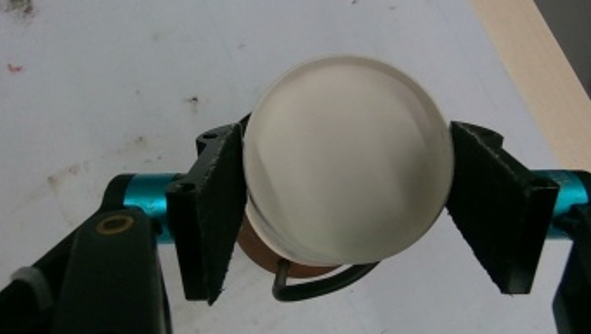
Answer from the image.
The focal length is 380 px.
The z-distance from the camera to the surface at (x=402, y=63) is 30.7 centimeters.
The z-distance from the camera to the top cup at (x=347, y=160) is 10.0 centimeters.
The z-distance from the camera to the surface at (x=370, y=161) is 10.0 centimeters.
The z-distance from the camera to the surface at (x=177, y=236) is 8.0 centimeters.
The z-distance from the camera to the surface at (x=18, y=82) is 29.5 centimeters.
The z-distance from the camera to the surface at (x=472, y=201) is 9.4 centimeters.
